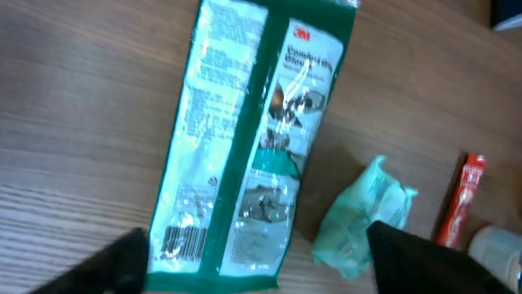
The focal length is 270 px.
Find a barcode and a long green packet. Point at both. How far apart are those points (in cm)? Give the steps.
Barcode: pixel (183, 240), depth: about 22.7 cm
Long green packet: pixel (245, 139), depth: about 23.3 cm
Gap across the image: about 10.2 cm
Depth gap = 23.3 - 22.7 = 0.6 cm
Distance = sqrt(gap across the image^2 + depth gap^2) = sqrt(10.2^2 + 0.6^2) = 10.2 cm
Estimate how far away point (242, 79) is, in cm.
21.9
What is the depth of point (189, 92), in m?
0.21
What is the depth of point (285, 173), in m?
0.24
